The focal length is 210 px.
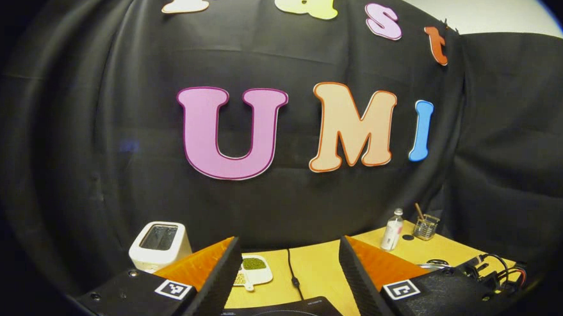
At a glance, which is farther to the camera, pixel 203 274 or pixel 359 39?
pixel 359 39

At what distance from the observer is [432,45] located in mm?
645

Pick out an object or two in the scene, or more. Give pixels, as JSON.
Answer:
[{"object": "cable", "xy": [294, 279]}]

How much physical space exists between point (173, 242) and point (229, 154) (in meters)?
0.32

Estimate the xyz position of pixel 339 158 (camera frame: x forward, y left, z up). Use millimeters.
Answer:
(637, -184, -2)

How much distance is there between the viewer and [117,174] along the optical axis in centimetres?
48.4

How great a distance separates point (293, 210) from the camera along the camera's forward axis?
2.154 ft

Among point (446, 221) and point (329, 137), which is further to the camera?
point (446, 221)

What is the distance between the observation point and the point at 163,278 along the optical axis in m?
0.07

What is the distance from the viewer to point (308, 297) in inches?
16.11

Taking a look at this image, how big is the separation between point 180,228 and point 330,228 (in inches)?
20.20

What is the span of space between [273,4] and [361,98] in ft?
1.56

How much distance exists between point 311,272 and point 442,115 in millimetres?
924

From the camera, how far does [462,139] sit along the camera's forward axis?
29.82 inches

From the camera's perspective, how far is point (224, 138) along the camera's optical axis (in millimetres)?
569

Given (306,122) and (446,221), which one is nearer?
(306,122)

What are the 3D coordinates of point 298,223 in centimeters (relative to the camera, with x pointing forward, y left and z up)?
(67.2, -5.7, -25.8)

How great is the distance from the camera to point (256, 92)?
0.55 meters
